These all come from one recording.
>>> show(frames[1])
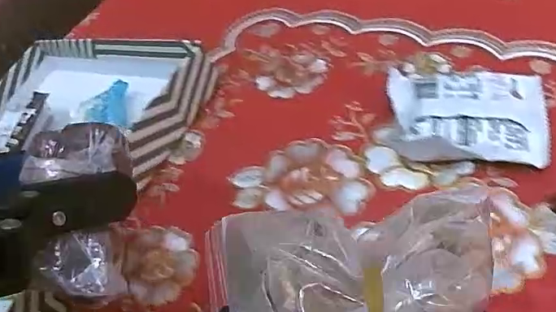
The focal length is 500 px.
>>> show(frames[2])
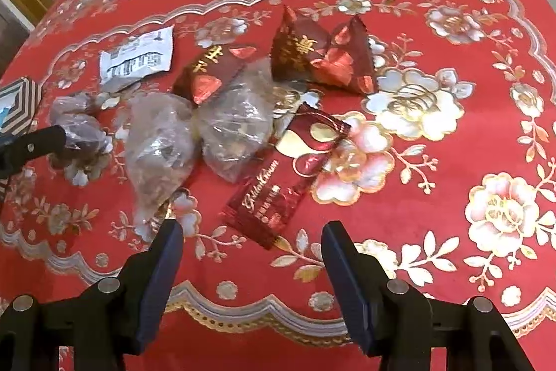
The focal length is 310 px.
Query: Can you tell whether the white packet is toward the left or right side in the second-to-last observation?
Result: right
